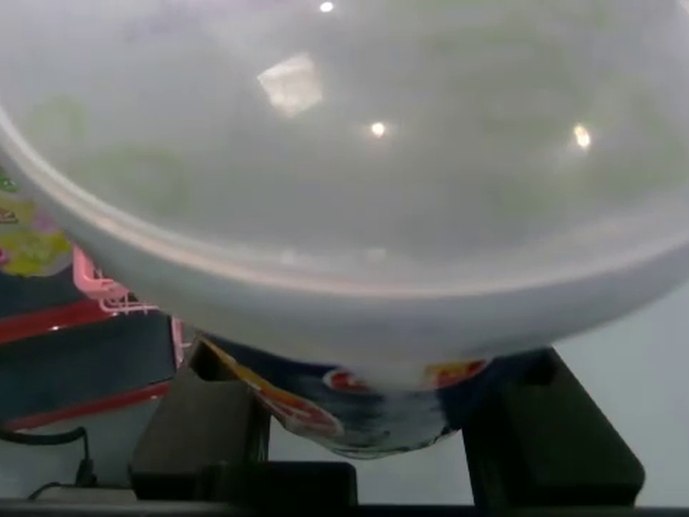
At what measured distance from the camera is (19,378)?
3.274 feet

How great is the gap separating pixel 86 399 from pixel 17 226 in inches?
21.74

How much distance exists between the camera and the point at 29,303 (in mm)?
685

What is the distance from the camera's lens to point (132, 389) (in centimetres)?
103.0

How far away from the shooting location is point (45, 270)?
2.270ft

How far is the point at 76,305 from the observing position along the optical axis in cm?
70.0

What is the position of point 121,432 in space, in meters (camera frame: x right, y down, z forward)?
(-0.531, 0.415, 1.078)

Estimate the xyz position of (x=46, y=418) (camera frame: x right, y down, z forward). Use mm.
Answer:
(-664, 357, 998)

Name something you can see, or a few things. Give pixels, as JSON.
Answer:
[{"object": "held blue can", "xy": [362, 171]}]

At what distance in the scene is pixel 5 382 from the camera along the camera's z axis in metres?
0.990

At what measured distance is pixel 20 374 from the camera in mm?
1002

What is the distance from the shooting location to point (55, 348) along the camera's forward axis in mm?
1029
